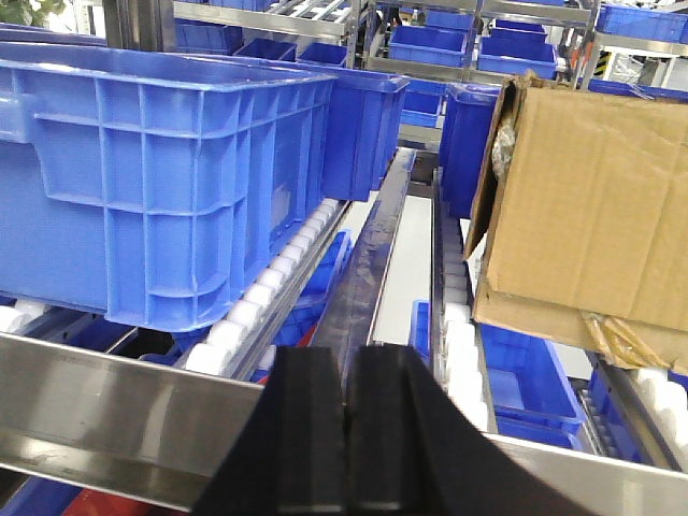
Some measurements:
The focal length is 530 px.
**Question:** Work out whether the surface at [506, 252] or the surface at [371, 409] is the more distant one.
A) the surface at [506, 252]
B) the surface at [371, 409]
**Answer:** A)

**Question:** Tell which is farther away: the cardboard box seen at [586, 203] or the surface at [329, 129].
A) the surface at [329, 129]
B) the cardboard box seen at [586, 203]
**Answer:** A)

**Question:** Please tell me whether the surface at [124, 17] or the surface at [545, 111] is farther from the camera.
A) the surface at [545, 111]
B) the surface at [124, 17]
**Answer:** B)

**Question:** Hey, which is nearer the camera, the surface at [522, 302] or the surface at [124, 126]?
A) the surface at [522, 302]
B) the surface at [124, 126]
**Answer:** B)

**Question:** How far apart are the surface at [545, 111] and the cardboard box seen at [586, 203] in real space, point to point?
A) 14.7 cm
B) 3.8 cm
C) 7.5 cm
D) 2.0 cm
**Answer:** C)

